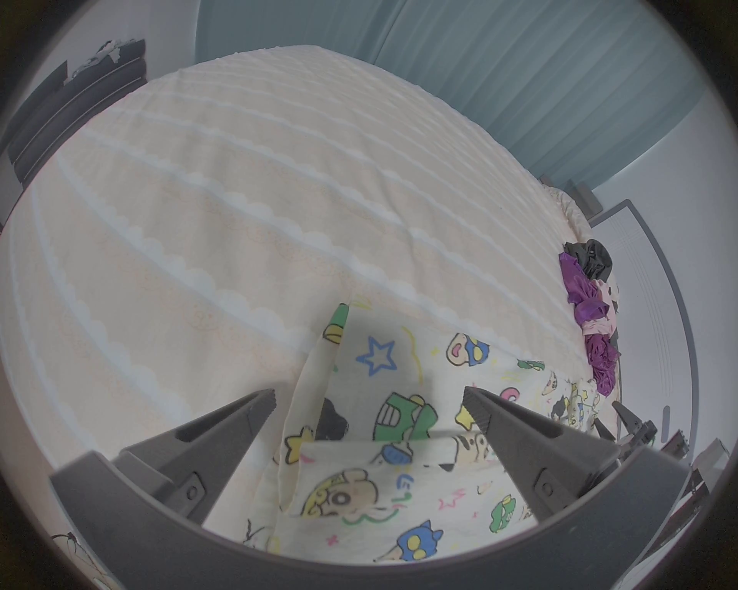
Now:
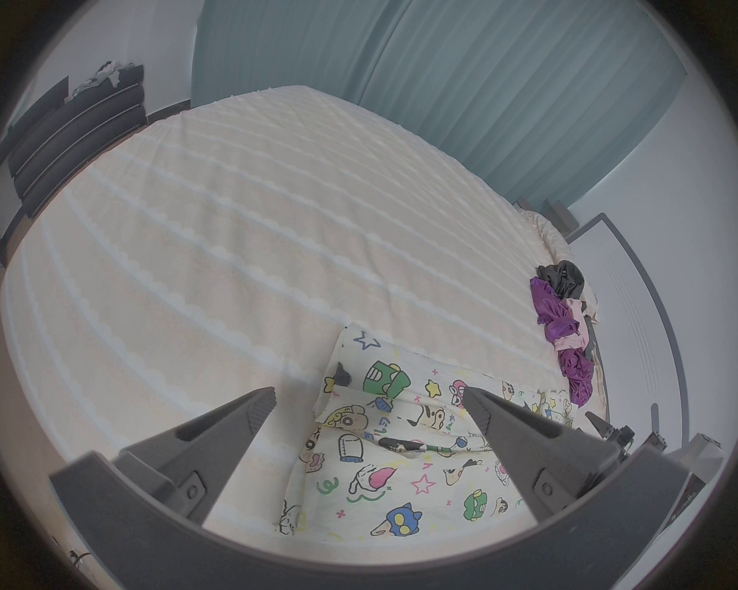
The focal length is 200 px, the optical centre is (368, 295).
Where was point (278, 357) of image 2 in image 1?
[251, 307]
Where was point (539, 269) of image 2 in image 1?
[566, 245]
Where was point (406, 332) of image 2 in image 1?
[433, 287]
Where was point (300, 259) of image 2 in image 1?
[296, 187]
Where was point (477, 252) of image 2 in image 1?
[508, 213]
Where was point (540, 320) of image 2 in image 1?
[570, 299]
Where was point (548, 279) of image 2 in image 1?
[577, 257]
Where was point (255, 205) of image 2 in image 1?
[246, 133]
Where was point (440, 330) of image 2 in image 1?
[474, 290]
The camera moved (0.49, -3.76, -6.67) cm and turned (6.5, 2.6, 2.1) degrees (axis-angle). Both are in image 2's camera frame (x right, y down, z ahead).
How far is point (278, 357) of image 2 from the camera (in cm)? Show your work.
Match in image 1: (251, 307)
Lens distortion: too large to triangulate
Estimated depth: about 18.6 cm
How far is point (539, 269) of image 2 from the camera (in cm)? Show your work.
Match in image 1: (566, 245)
Lens distortion: too large to triangulate
Estimated depth: about 62.6 cm
